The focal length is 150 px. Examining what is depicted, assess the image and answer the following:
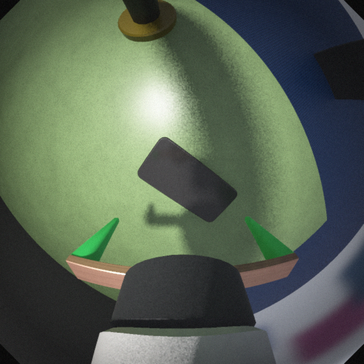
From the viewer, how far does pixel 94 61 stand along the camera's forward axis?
0.16 meters

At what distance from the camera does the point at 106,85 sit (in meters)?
0.18

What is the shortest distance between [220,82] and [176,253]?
1.059 feet

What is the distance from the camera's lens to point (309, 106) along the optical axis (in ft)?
3.20

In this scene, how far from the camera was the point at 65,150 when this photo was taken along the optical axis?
211 millimetres

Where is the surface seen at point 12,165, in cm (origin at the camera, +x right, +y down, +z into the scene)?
(-44.4, -4.3, 21.1)

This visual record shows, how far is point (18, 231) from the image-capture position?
26.3cm

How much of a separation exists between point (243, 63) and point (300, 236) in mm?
419

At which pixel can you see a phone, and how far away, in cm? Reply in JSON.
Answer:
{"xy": [186, 180], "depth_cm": 22.8}

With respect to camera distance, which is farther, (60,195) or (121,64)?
(60,195)

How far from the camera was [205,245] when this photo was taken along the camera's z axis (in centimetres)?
28.9

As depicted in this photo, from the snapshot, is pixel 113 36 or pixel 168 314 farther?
pixel 113 36

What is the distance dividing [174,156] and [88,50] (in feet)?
0.79

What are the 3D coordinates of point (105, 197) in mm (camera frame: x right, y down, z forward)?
(-138, 28, 246)

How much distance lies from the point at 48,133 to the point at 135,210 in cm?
22.9

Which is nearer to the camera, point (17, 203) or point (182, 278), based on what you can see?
point (182, 278)

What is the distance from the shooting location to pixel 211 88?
18.6 centimetres

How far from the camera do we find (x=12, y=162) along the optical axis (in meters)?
0.21
